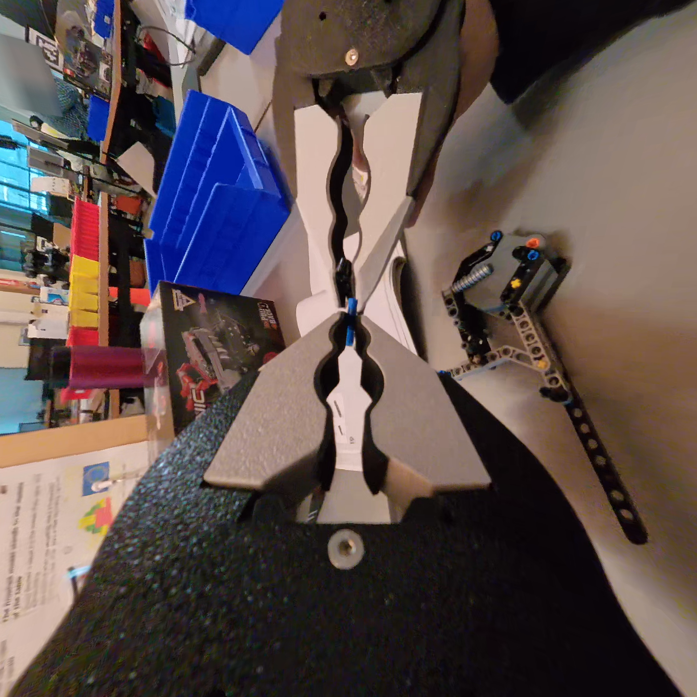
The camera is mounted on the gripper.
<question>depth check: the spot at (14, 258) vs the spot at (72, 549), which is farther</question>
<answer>the spot at (14, 258)</answer>
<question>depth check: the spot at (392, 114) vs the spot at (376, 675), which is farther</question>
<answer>the spot at (392, 114)</answer>
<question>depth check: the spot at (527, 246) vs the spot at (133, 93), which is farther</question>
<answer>the spot at (133, 93)</answer>
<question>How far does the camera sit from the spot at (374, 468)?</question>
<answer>2.9 in</answer>
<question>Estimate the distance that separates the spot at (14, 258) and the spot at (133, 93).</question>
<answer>171.7 in</answer>
